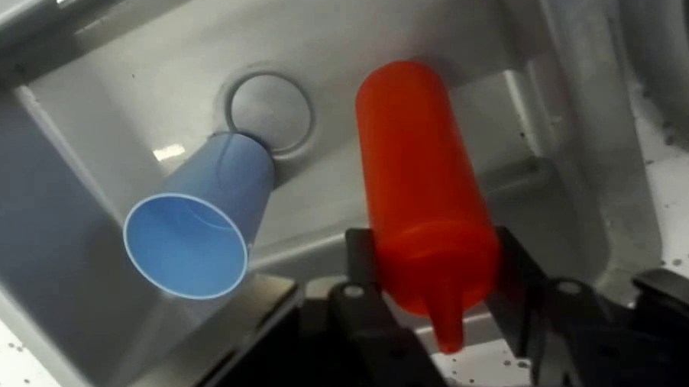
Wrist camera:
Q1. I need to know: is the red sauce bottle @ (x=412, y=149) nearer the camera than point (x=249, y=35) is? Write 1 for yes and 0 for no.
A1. 1

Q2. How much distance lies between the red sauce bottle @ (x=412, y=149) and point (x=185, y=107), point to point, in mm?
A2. approx 131 millimeters

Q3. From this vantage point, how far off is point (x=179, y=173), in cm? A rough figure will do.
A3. Close to 23 centimeters.

